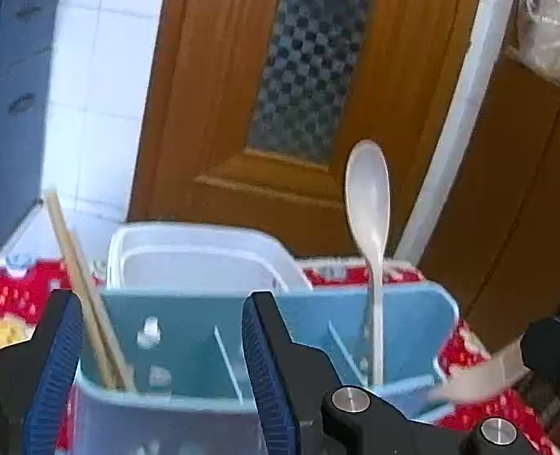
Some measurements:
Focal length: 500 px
* **depth of the blue utensil caddy located at (177, 438):** 0.17 m
* **pixel (200, 171) distance from lens:** 1.45 m
* **camera-to-pixel (363, 27) distance:** 1.30 m
